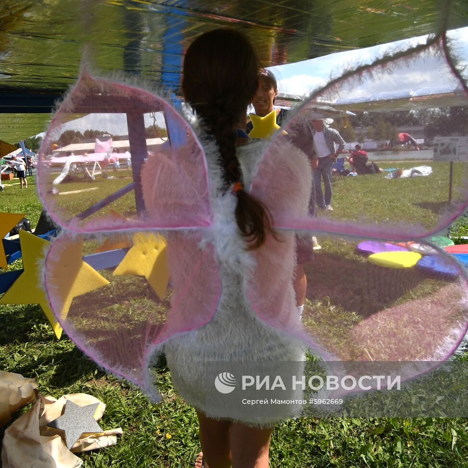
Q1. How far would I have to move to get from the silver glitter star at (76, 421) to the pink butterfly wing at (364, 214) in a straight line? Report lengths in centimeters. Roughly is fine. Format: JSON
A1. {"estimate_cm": 141}

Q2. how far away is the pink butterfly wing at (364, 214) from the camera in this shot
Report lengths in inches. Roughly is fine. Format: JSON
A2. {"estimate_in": 36}

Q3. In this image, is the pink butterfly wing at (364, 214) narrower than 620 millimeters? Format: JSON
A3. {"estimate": true}

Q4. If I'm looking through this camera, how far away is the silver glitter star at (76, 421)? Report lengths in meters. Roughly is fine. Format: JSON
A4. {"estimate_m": 1.81}

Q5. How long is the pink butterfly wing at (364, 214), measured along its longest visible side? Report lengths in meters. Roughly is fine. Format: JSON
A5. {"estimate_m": 0.63}

